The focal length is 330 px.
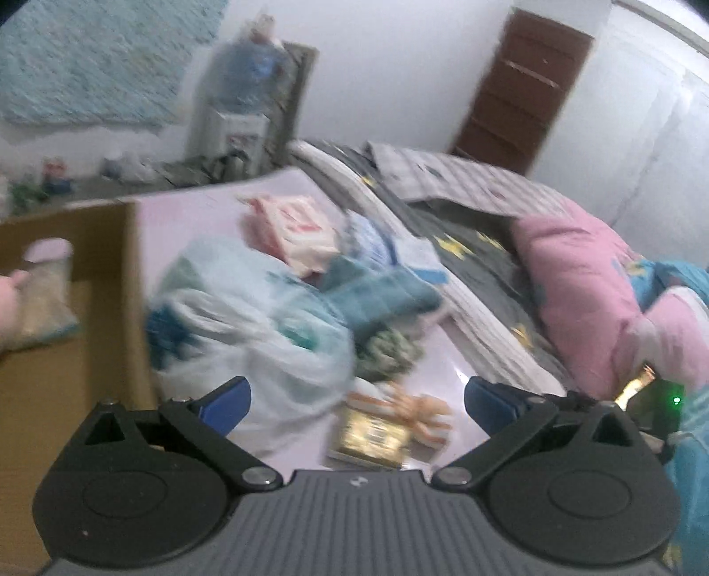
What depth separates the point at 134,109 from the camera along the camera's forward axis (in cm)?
116.8

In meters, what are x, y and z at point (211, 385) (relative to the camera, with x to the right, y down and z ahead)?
(-0.116, 0.066, 0.239)

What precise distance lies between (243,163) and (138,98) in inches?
27.86

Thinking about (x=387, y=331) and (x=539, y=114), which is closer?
(x=387, y=331)

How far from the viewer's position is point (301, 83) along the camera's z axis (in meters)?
1.511

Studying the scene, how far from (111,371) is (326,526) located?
340mm

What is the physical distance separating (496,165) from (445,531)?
9.599 feet

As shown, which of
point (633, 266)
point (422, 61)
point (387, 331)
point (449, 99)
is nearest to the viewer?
point (387, 331)

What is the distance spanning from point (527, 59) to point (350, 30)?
61.35 inches

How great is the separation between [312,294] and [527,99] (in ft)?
9.071

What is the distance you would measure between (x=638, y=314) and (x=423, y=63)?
2280 mm

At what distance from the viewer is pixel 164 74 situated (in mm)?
1138

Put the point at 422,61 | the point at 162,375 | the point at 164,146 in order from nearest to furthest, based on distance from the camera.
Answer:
the point at 162,375 → the point at 164,146 → the point at 422,61

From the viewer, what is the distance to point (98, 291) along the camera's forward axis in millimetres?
329

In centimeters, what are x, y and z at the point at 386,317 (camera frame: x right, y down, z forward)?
(3.3, 1.8, 37.8)

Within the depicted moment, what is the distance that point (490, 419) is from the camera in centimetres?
10.8

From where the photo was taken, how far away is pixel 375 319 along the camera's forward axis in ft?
1.239

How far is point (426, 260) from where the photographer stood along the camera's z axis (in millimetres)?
501

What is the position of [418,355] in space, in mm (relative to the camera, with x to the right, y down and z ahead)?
(72, 62, 382)

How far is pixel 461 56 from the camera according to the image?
2.001 m

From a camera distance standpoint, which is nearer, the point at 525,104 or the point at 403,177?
the point at 403,177

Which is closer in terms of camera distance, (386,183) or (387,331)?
(387,331)

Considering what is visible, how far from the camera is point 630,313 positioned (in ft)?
1.472
